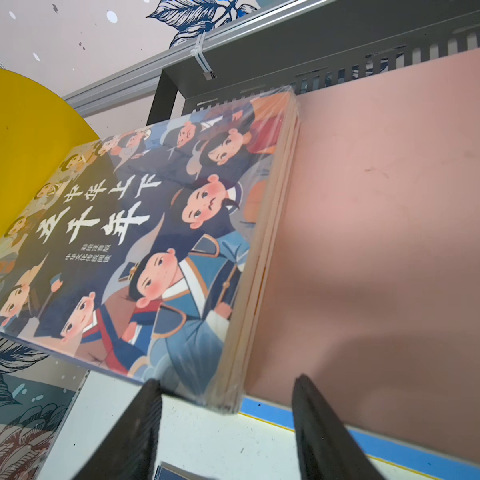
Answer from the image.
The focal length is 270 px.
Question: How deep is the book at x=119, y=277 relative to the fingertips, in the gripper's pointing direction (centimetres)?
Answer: 6.4 centimetres

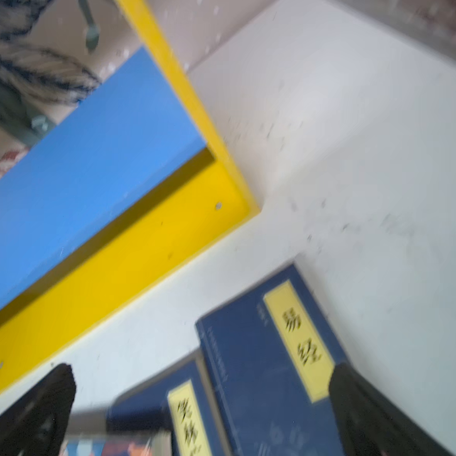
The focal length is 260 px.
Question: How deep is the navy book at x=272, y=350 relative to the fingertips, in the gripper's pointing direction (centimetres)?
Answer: 10.6 centimetres

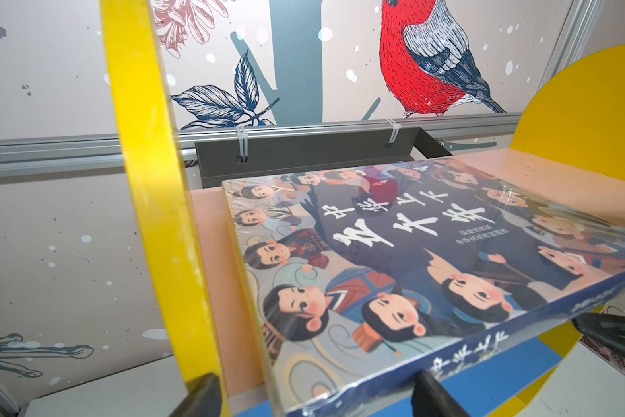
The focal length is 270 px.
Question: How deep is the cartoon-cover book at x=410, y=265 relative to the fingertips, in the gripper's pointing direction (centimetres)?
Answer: 4.8 centimetres

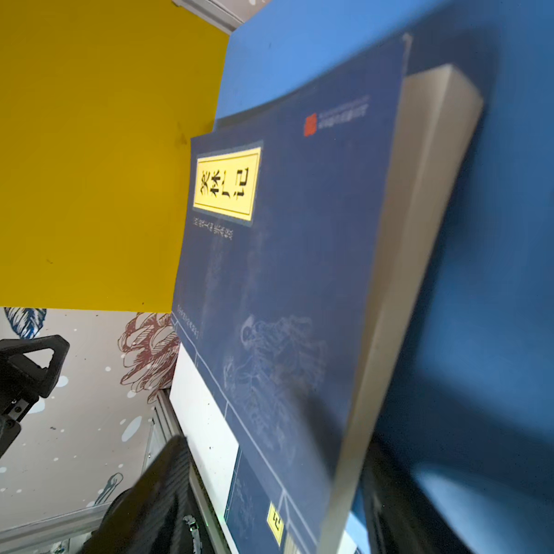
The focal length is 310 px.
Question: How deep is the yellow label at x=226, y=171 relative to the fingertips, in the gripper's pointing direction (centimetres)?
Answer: 10.8 centimetres

